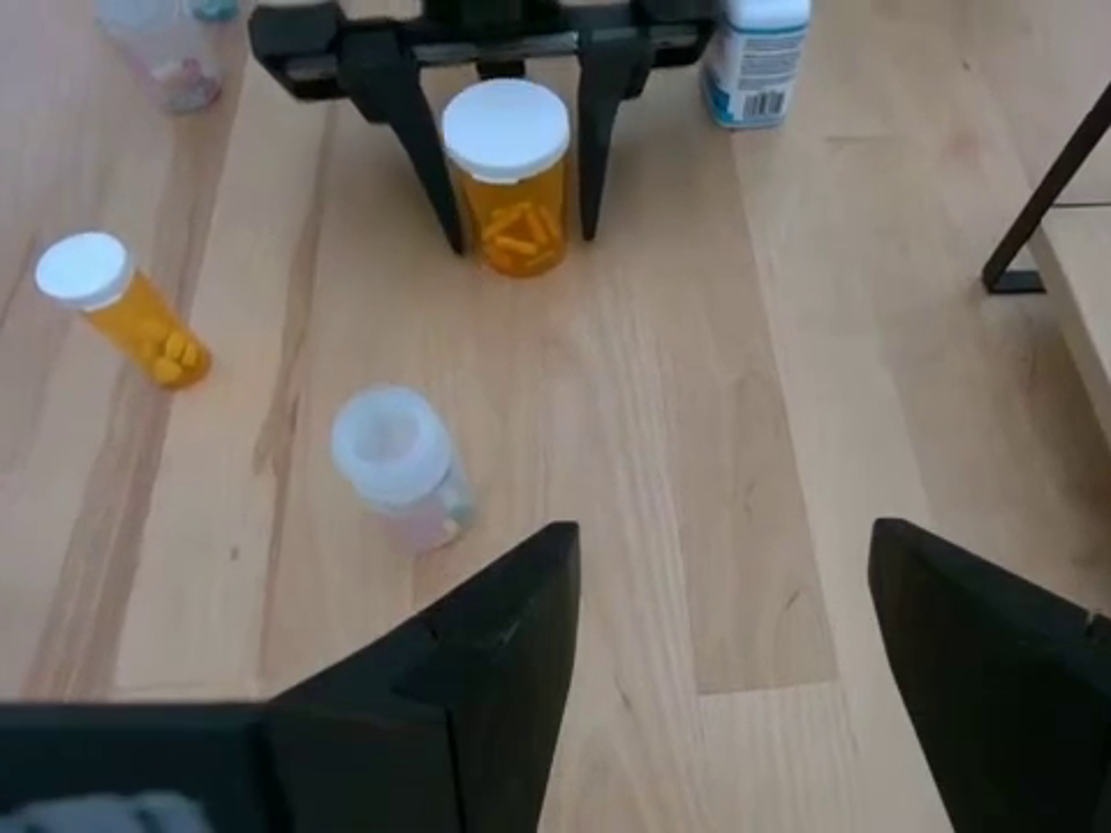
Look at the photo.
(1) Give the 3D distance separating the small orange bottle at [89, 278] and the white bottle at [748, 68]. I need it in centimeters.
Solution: 26.8 cm
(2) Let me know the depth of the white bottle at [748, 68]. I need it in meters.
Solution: 0.335 m from the camera.
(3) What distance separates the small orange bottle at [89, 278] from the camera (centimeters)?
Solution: The small orange bottle at [89, 278] sits about 23.2 cm away.
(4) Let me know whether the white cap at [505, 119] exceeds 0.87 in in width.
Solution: yes
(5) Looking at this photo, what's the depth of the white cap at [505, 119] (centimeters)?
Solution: About 27.0 cm from the camera.
